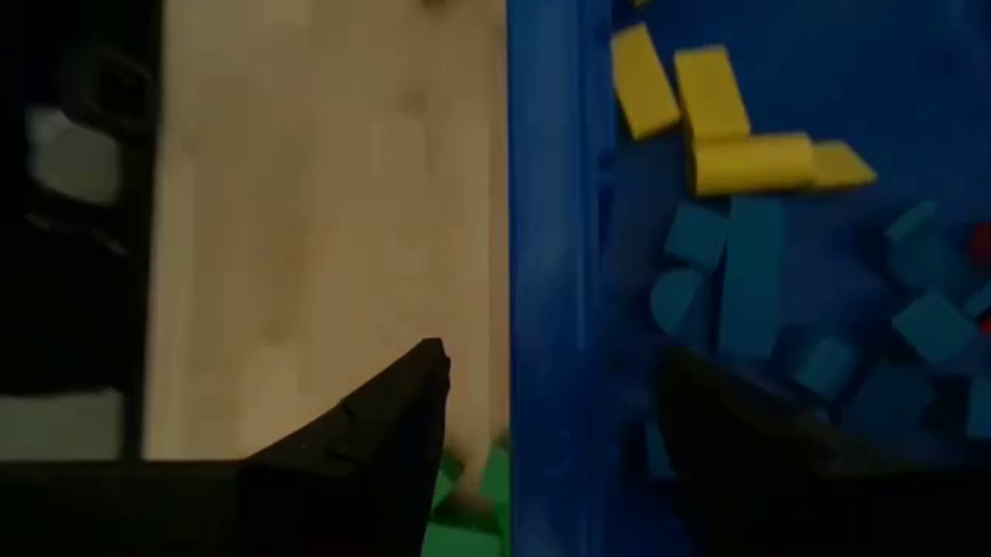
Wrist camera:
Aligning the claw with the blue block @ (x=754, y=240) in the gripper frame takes 0.130 m right and 0.021 m down.
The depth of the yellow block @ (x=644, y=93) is 0.291 m.
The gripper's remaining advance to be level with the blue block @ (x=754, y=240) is 0.171 m.
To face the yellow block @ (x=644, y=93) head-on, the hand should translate 0.073 m right and 0.055 m up.
